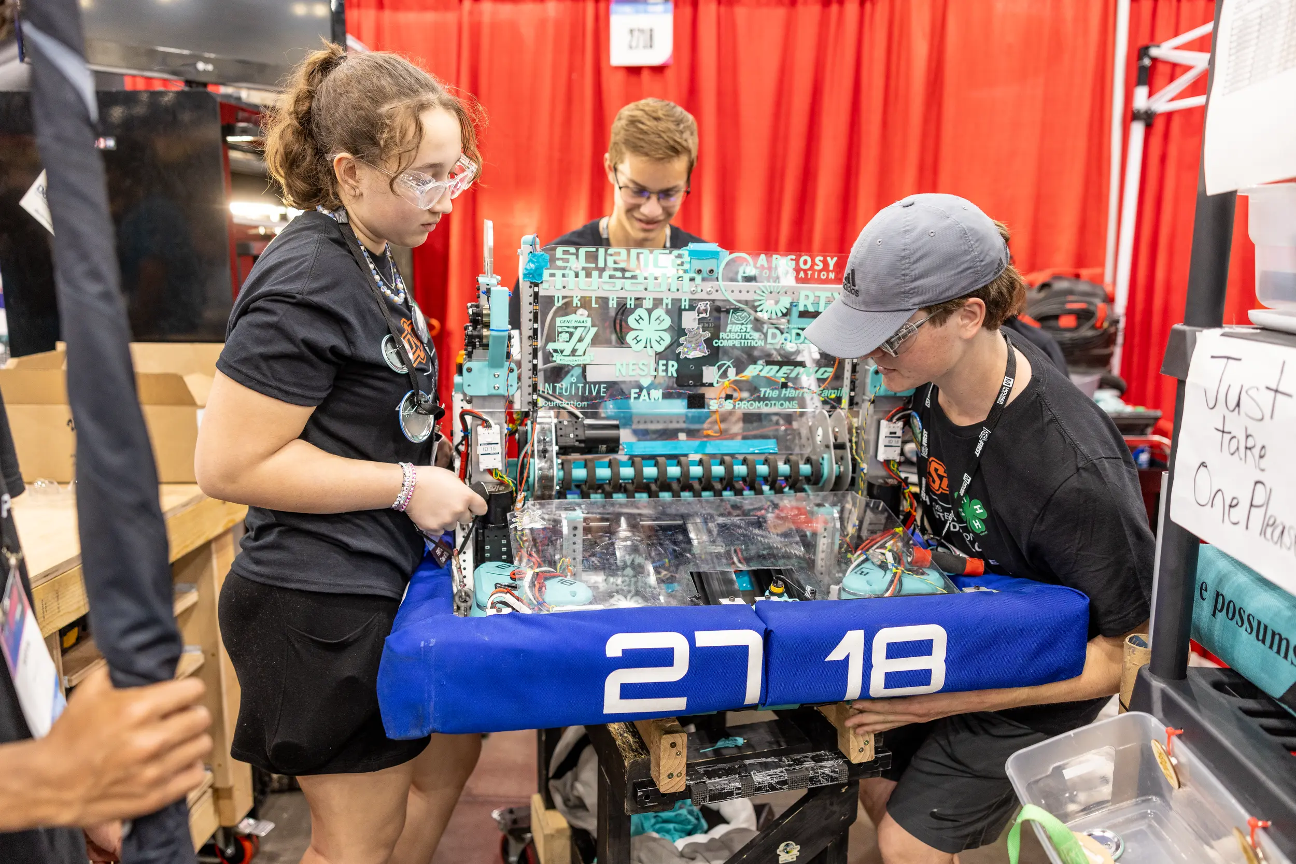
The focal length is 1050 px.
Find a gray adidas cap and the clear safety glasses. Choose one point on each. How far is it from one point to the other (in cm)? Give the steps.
Gray adidas cap: pixel (909, 268), depth ≈ 133.0 cm
Clear safety glasses: pixel (429, 184), depth ≈ 124.8 cm
Offset in the image plane ≈ 59.8 cm
Depth offset = 133.0 - 124.8 = 8.2 cm
Straight-line distance = √(offset in the image plane² + depth offset²) = √(59.8² + 8.2²) = 60.4 cm
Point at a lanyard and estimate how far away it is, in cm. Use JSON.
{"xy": [397, 336], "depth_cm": 125.7}
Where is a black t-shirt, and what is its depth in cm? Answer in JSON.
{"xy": [1045, 505], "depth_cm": 132.2}
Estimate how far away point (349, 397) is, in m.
1.23
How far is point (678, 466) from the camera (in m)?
1.56
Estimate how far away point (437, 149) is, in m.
1.24
